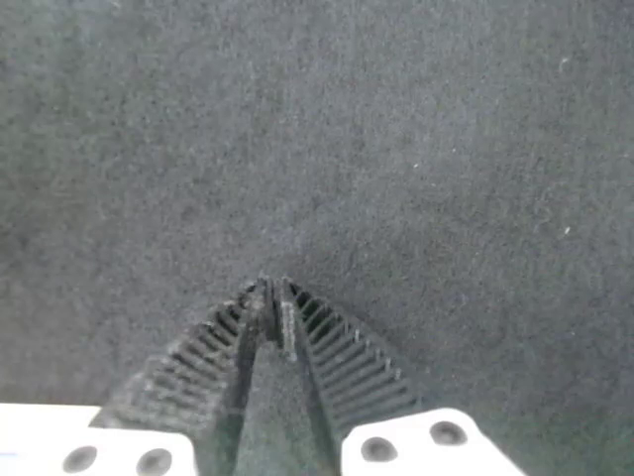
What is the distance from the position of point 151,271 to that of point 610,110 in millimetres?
140

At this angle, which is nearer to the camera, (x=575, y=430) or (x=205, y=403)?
(x=205, y=403)

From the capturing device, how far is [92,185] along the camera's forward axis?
5.03 inches

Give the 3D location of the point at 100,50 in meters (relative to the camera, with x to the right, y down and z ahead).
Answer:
(-0.058, -0.050, 0.124)

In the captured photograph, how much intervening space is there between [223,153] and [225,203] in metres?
0.014

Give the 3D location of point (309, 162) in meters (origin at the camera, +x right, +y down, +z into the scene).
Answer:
(0.000, -0.020, 0.129)

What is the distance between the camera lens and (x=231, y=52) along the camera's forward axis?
4.92 inches

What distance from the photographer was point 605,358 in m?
0.137

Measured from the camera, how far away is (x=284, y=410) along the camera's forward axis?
135mm

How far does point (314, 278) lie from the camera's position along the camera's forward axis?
132 millimetres

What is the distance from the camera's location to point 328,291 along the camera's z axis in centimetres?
13.2

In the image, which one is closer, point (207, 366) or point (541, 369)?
point (207, 366)

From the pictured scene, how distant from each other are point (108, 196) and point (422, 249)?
3.60 inches

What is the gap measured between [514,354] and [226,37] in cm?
12.4

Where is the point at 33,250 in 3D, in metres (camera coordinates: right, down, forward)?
(-0.079, 0.006, 0.129)

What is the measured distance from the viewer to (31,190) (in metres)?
0.128

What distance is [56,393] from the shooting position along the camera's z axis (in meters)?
0.133

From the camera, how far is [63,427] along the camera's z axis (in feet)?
0.418

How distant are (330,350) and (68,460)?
51 mm

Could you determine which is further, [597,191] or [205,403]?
[597,191]

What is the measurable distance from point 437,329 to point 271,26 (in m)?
0.099
